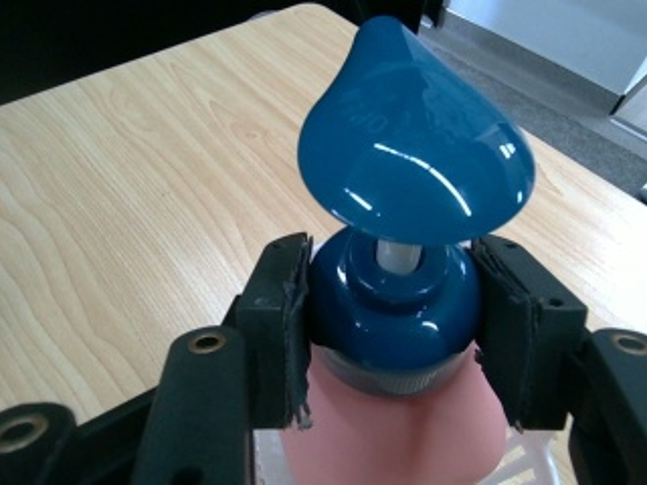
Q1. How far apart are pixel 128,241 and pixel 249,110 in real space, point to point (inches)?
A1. 6.5in

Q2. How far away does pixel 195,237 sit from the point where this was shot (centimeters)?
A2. 31.5cm

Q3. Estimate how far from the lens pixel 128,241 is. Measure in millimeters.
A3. 312mm

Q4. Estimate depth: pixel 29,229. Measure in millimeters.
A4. 318mm

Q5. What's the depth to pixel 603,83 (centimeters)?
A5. 140.2cm

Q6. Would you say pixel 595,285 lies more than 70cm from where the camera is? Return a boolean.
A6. False

